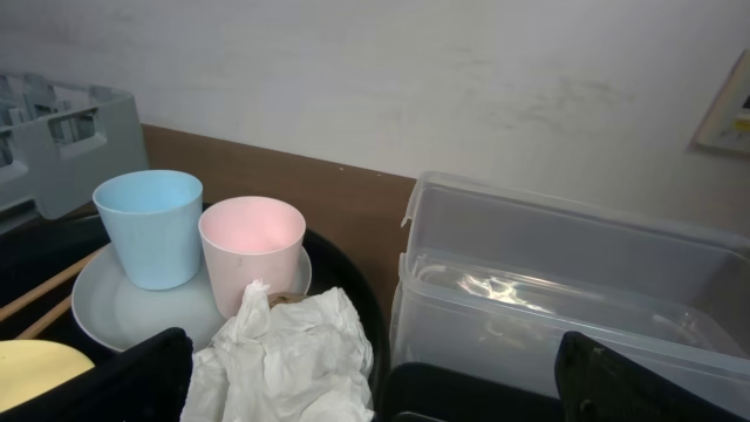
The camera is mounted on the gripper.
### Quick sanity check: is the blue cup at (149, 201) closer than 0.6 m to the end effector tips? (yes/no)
yes

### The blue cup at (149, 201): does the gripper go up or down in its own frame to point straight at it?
down

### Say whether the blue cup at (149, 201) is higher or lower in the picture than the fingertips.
higher

